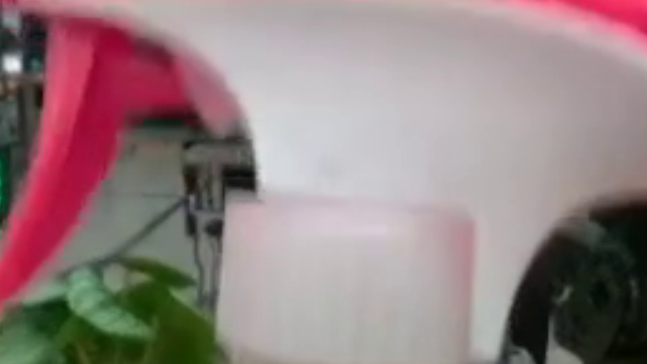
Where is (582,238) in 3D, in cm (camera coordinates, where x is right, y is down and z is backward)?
(15.3, 3.5, -49.6)

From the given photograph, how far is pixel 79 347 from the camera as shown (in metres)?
0.41

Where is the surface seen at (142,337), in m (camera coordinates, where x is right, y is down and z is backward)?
(-0.095, 0.081, -0.417)

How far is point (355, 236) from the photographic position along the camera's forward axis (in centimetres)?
9.2

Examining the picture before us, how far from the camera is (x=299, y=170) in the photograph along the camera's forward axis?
96 mm

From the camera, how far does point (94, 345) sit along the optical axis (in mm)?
409

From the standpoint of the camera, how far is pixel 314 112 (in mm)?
95

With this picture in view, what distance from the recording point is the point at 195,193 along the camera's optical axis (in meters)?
0.97

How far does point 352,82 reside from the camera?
94mm

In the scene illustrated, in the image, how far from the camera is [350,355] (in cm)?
9.0

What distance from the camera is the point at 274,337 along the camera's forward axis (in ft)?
0.30

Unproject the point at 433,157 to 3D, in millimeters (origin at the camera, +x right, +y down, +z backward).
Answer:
(12, -3, -97)
